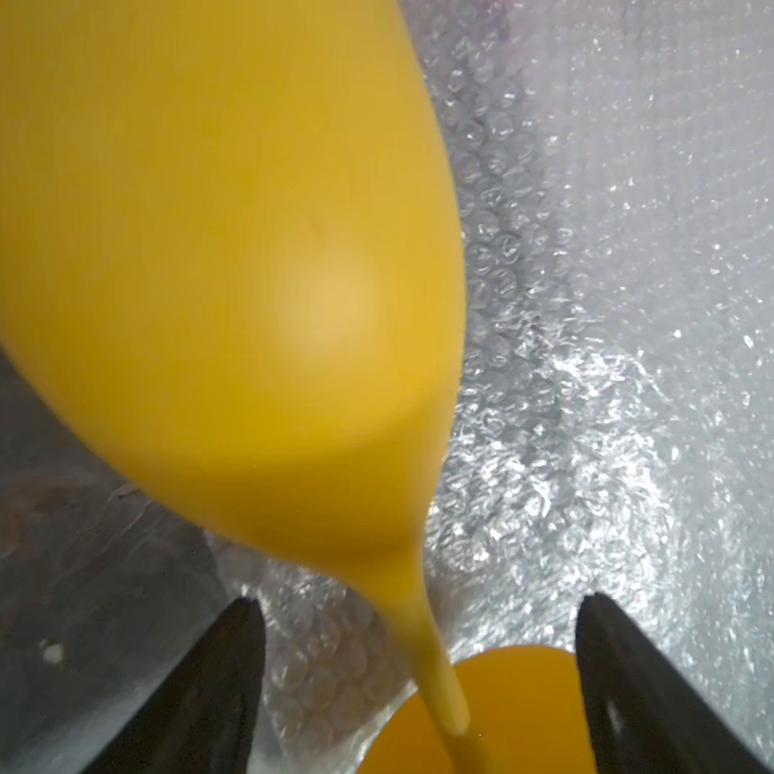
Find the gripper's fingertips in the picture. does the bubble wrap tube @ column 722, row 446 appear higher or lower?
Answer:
higher
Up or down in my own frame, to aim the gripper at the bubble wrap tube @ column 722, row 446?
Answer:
down
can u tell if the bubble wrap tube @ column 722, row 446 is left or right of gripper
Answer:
right
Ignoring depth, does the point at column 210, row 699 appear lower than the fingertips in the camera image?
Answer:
yes
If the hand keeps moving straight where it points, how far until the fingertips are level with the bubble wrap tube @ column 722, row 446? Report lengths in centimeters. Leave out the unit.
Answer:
11.2
